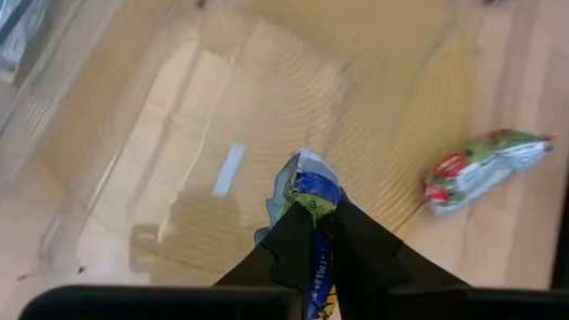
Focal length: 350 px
Is distance camera to the blue-wrapped granola bar located at 309,196 smaller than 20 cm? True or false? Answer: True.
What's the camera's distance to point 59,245? No need to be exact. Answer: 21 cm.
depth of point 347,41 relative to point 135,5, how much more
No need to be exact. Answer: 5 cm.
